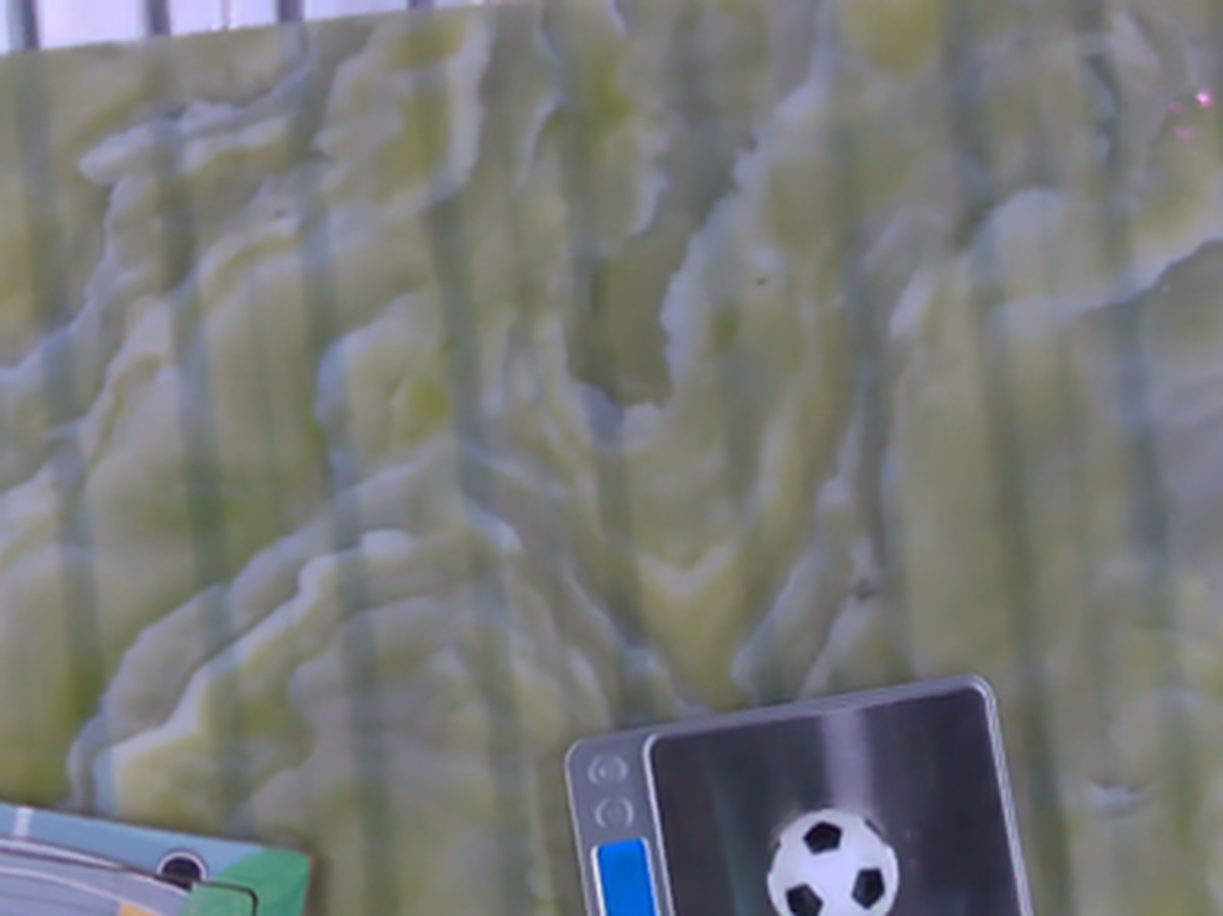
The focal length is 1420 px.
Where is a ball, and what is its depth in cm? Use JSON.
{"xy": [835, 873], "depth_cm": 40.5}
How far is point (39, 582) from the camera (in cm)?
42.6
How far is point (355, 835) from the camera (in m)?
0.424
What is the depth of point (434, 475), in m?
0.427
